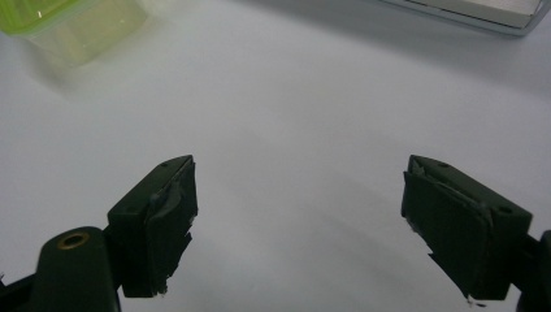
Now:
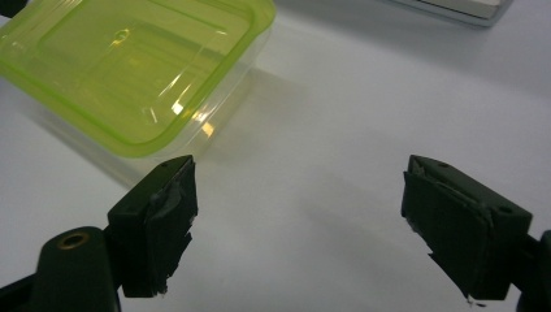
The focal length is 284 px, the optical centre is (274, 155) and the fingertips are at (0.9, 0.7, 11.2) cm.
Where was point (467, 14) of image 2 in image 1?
[497, 24]
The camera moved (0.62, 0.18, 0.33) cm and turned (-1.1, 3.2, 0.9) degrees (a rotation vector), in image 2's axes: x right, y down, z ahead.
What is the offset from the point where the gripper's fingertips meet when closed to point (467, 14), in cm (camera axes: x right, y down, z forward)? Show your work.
In image 1: (497, 24)
Lens distortion: small
Corrected for the turn = (497, 24) rotated by (1.1, -3.2, -0.9) degrees = (472, 20)
Shift in y = 20 − 14 = 6 px, too small to triangulate
Depth ≈ 18.8 cm
Right of the camera = (x − centre x) × depth / focal length = (467 − 274) × 18.8 / 284 = 12.8 cm
Down from the camera = (y − centre y) × depth / focal length = (14 − 155) × 18.8 / 284 = -9.3 cm
From the fingertips = (right, down, depth) − fingertips = (12.8, -9.3, 18.8) − (0.9, 0.7, 11.2) = (11.9, -10.0, 7.6) cm
Between the fingers? no
